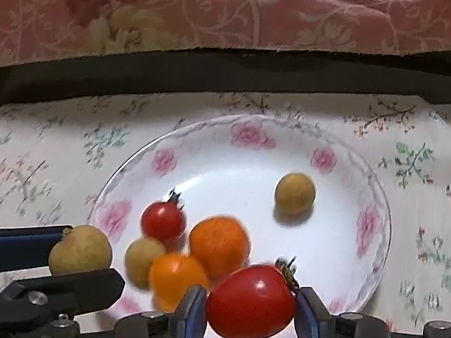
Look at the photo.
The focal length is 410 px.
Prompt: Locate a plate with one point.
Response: [245, 134]

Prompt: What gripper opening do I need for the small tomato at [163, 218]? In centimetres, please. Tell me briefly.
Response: The small tomato at [163, 218] has a width of 2.7 centimeters.

